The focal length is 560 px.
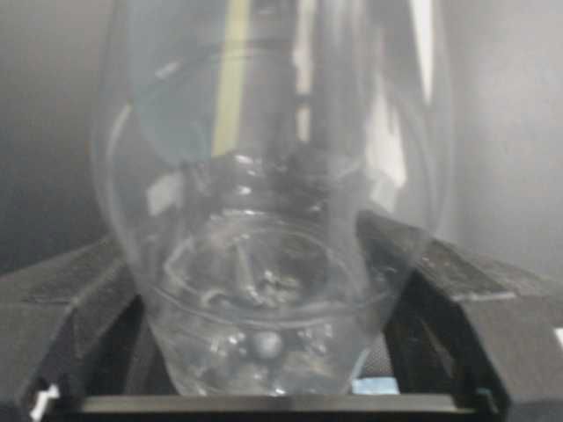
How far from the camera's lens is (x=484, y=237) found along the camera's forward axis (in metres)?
0.173

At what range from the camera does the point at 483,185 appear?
17.6 centimetres

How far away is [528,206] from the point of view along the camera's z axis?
0.171m

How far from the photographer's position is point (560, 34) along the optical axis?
17.8 centimetres

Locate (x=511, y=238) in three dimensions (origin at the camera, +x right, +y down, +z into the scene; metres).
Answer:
(0.074, 0.010, 0.172)

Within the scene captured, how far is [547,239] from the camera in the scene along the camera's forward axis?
0.554 feet

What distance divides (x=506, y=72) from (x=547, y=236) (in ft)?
0.176

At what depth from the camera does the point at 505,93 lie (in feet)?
0.583

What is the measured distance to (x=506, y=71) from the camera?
0.179 m

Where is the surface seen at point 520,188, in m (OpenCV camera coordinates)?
(0.077, -0.006, 0.172)

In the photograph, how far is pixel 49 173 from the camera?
173 millimetres

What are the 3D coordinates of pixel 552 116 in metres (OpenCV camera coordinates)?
(0.088, -0.028, 0.174)

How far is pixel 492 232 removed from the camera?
17.3cm
